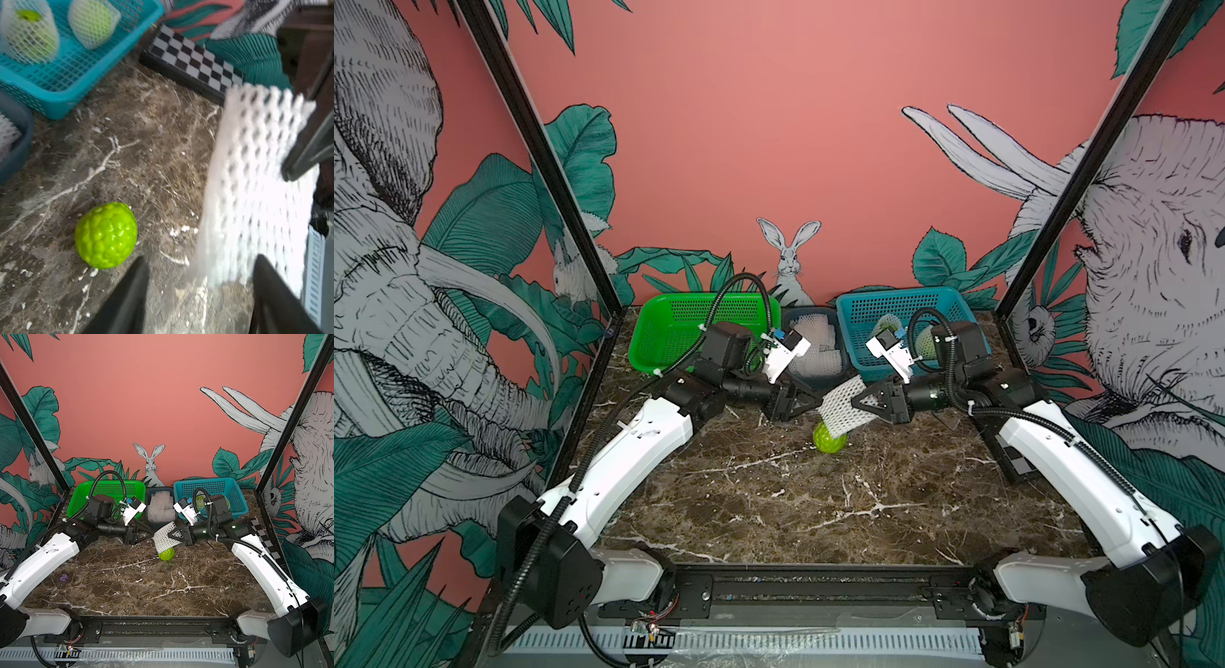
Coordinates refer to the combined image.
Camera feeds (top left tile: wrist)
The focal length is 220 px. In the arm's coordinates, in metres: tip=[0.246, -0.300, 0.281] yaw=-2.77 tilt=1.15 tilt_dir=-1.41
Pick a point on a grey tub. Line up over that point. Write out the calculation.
Grey tub: pixel (2, 168)
Spot straight below the gripper: (113, 300)
Error right in the image ≈ -0.159 m
Error up in the image ≈ 0.115 m
Image right, in the arm's axes = (cos(yaw), sin(yaw)) = (cos(-2.77), sin(-2.77)) = (-0.932, -0.363)
Image up, in the arm's axes = (-sin(yaw), cos(yaw)) = (0.363, -0.932)
Move = error right · image right + error up · image up = -0.159 · (-0.932, -0.363) + 0.115 · (0.363, -0.932) = (0.190, -0.049) m
Target = tip + move = (0.246, -0.300) + (0.190, -0.049) = (0.436, -0.349) m
Length of the move = √(0.190² + (-0.049)²) = 0.196 m
Already lined up (within 0.02 m)? 0.196 ≥ 0.02, so no
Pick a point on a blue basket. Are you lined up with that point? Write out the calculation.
Blue basket: pixel (108, 62)
Spot straight below the gripper: (113, 300)
Error right in the image ≈ -0.084 m
Error up in the image ≈ 0.280 m
Image right, in the arm's axes = (cos(yaw), sin(yaw)) = (cos(-2.77), sin(-2.77)) = (-0.932, -0.363)
Image up, in the arm's axes = (-sin(yaw), cos(yaw)) = (0.363, -0.932)
Move = error right · image right + error up · image up = -0.084 · (-0.932, -0.363) + 0.280 · (0.363, -0.932) = (0.180, -0.230) m
Target = tip + move = (0.246, -0.300) + (0.180, -0.230) = (0.426, -0.530) m
Length of the move = √(0.180² + (-0.230)²) = 0.292 m
Lined up (within 0.02 m)? 0.292 ≥ 0.02, so no
